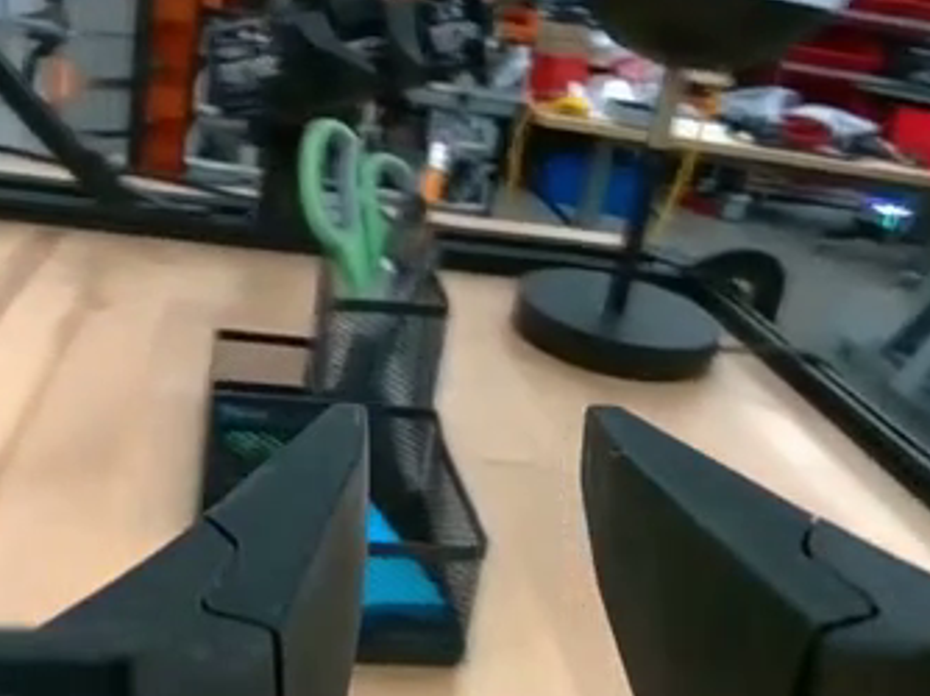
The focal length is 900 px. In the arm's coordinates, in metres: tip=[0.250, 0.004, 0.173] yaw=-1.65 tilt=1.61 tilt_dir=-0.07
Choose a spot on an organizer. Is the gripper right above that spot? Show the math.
Organizer: pixel (377, 335)
Where the gripper would land: below the picture
Offset right in the picture: about -0.002 m
Offset up in the picture: about 0.274 m
Picture right, in the arm's axes = (cos(yaw), sin(yaw)) = (cos(-1.65), sin(-1.65)) = (-0.079, -0.997)
Picture up, in the arm's axes = (-sin(yaw), cos(yaw)) = (0.997, -0.079)
Move = offset right * picture right + offset up * picture up = -0.002 * (-0.079, -0.997) + 0.274 * (0.997, -0.079) = (0.273, -0.020) m
Target = tip + move = (0.250, 0.004) + (0.273, -0.020) = (0.523, -0.016) m
Length of the move = sqrt(0.273^2 + (-0.020)^2) = 0.274 m
Lined up (within 0.02 m)? 0.274 >= 0.02, so no
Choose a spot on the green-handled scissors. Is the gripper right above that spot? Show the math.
Green-handled scissors: pixel (346, 215)
Where the gripper would land: below the picture
Offset right in the picture: about -0.023 m
Offset up in the picture: about 0.353 m
Picture right, in the arm's axes = (cos(yaw), sin(yaw)) = (cos(-1.65), sin(-1.65)) = (-0.079, -0.997)
Picture up, in the arm's axes = (-sin(yaw), cos(yaw)) = (0.997, -0.079)
Move = offset right * picture right + offset up * picture up = -0.023 * (-0.079, -0.997) + 0.353 * (0.997, -0.079) = (0.354, -0.005) m
Target = tip + move = (0.250, 0.004) + (0.354, -0.005) = (0.604, -0.001) m
Length of the move = sqrt(0.354^2 + (-0.005)^2) = 0.354 m
Lined up (within 0.02 m)? 0.354 >= 0.02, so no
